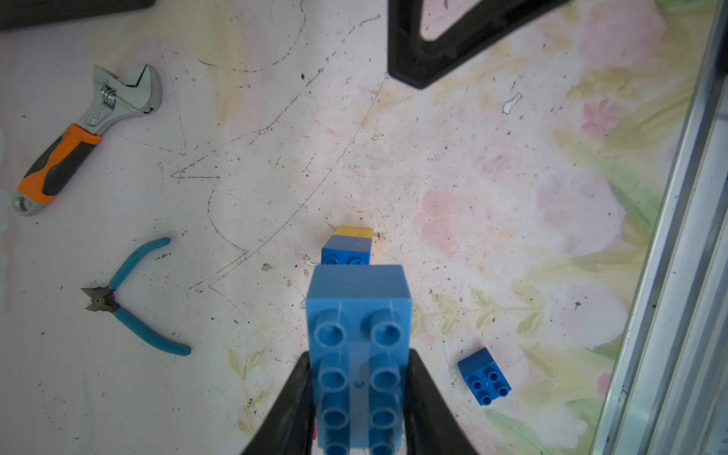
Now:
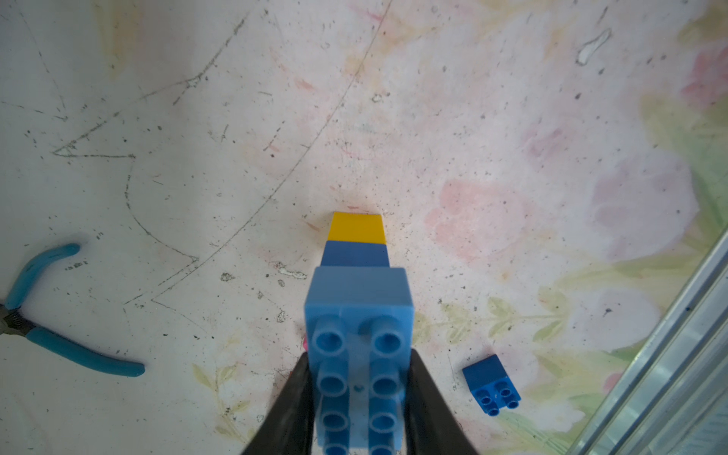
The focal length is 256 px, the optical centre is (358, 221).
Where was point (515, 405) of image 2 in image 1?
[506, 392]
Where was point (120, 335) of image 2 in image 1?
[178, 318]
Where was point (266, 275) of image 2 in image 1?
[295, 266]
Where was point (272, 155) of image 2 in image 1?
[307, 175]
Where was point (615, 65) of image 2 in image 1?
[529, 113]
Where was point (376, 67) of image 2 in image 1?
[374, 119]
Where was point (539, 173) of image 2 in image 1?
[493, 185]
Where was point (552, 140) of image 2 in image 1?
[497, 161]
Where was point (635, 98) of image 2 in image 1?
[549, 133]
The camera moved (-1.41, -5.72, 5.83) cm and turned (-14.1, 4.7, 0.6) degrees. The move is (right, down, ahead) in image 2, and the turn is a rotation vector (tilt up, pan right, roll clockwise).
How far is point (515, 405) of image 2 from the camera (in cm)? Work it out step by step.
In image 1: (506, 392)
Lens distortion: small, but non-square pixels can throw off triangulation
Depth by eye ≈ 20.4 cm
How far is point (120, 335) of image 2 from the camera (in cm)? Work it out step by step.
In image 1: (178, 318)
Lens distortion: small
With the camera's turn undone = (178, 318) rotated by (14.1, -4.7, -0.6) degrees = (158, 256)
Shift in y = 256 - 335 = -79 px
Pixels from centre = 256 - 221 = 35 px
Depth = (focal length · move down - pixels from centre · move ahead) / shift = (256 · (-5.72) - 35 · 5.83) / (-79) = (-1464.32 - 204.05) / (-79) = -1668.37 / (-79) = 21.1 cm
